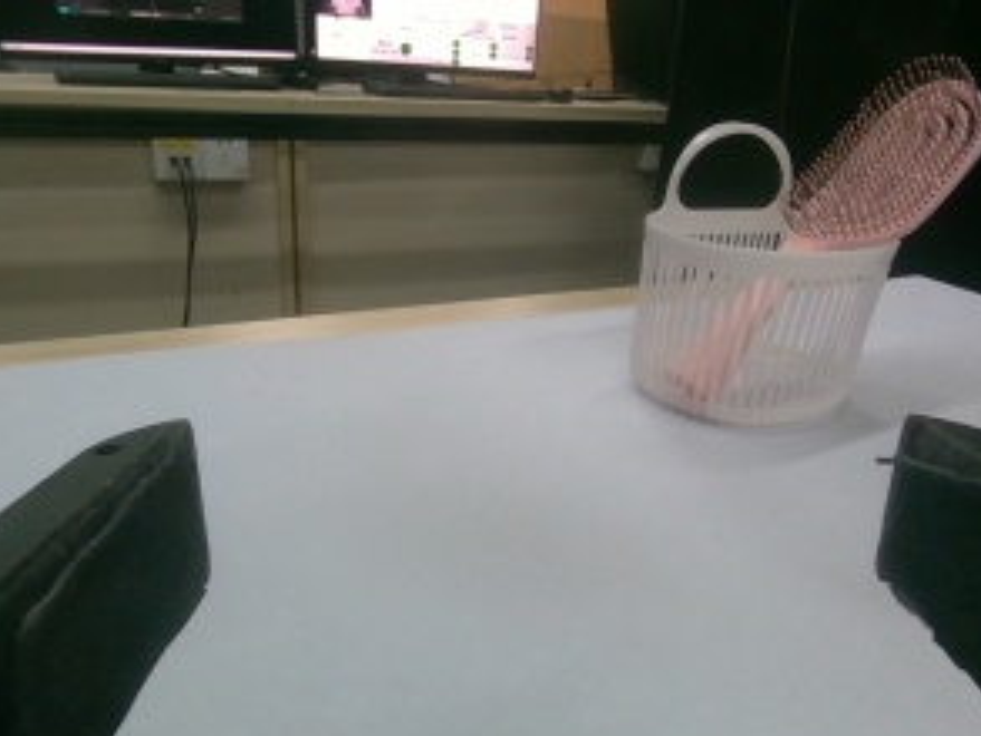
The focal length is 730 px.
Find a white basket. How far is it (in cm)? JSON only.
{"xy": [751, 309], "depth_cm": 34.2}
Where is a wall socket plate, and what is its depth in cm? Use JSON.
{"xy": [219, 158], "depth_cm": 135.5}
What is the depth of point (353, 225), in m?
1.576
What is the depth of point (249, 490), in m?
0.298
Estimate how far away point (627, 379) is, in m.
0.419
